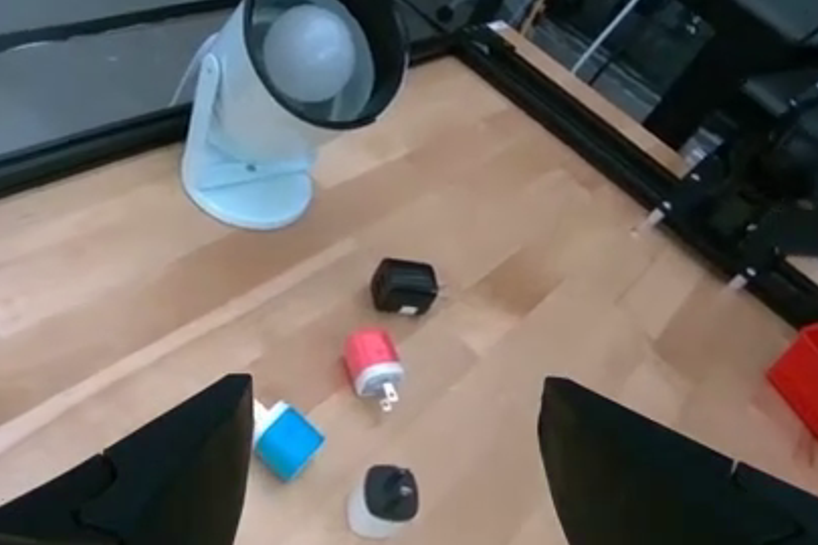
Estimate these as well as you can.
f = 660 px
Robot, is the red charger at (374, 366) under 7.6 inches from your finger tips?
no
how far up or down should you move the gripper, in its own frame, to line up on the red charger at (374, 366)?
down by 5.3 inches
